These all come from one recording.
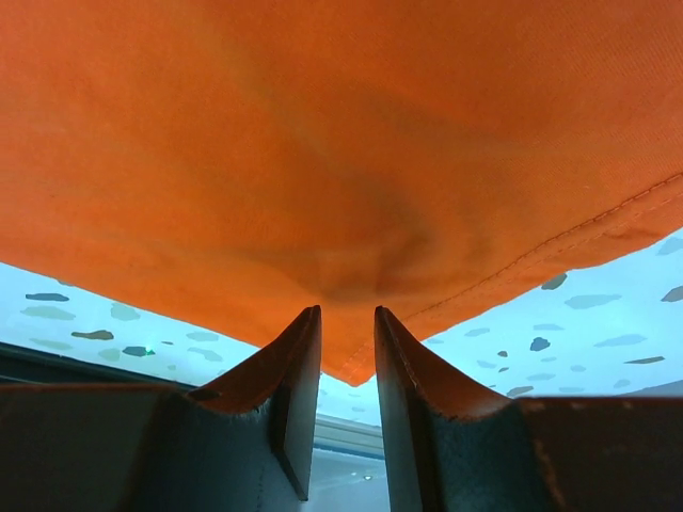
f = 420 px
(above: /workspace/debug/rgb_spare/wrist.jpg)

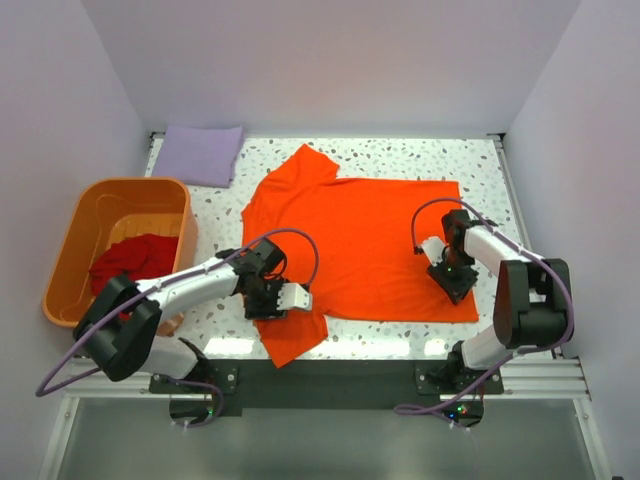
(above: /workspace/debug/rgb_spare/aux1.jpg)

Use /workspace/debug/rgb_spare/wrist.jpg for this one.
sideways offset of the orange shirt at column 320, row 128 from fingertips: Left by 0.2 in
